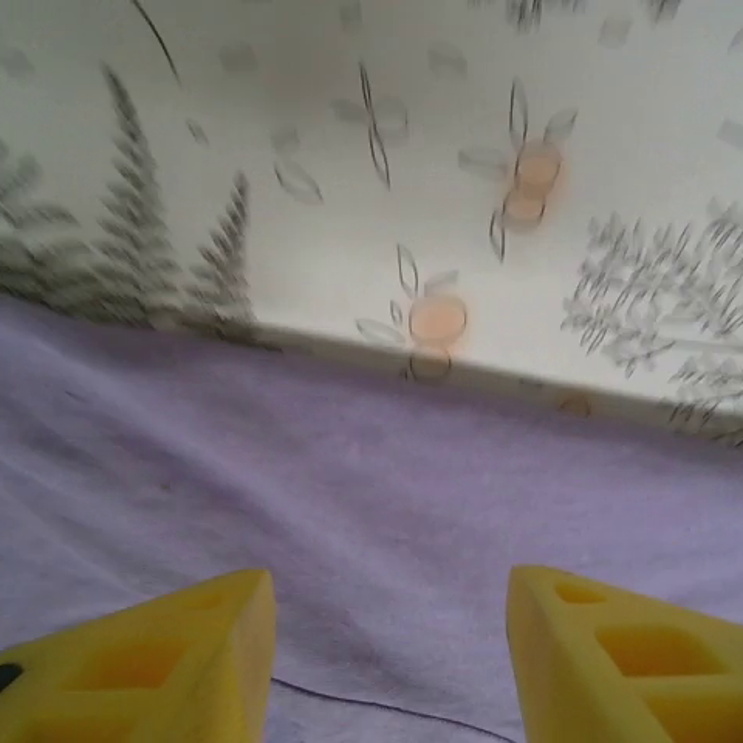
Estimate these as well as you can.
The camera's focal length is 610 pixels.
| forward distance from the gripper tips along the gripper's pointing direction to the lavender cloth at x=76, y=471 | 1.6 inches |
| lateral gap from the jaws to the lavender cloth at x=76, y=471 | left by 2.7 inches |
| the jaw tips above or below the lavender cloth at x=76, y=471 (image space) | below |
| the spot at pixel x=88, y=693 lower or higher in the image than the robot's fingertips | lower |
